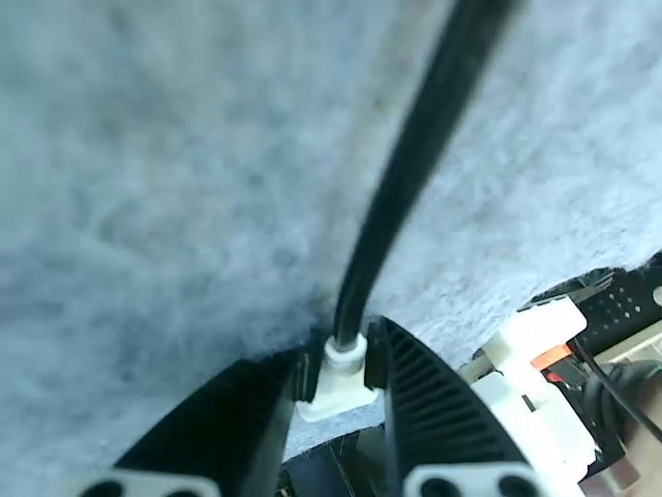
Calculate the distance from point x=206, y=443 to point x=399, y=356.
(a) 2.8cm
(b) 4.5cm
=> b
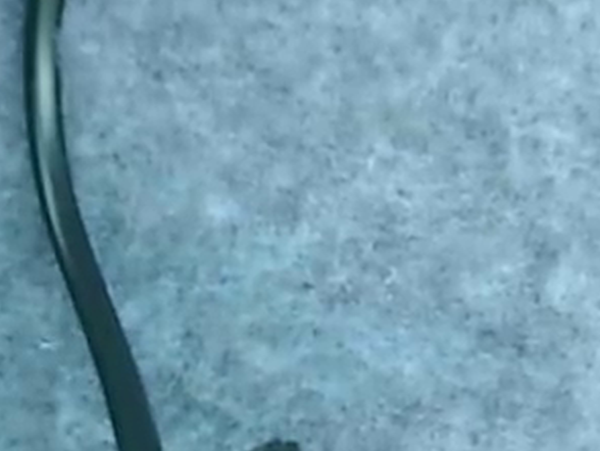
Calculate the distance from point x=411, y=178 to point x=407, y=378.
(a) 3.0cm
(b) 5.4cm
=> a
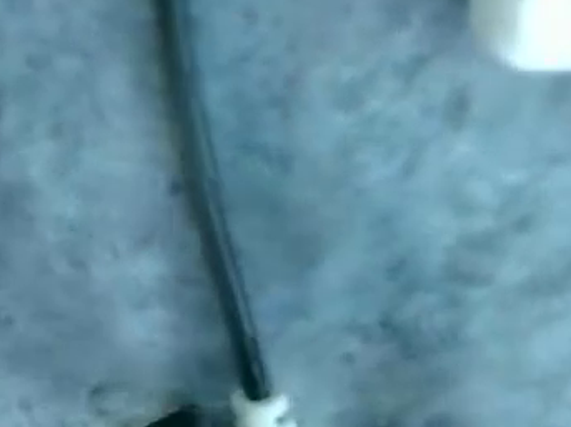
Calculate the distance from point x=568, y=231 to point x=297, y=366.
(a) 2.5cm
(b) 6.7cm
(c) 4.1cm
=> c
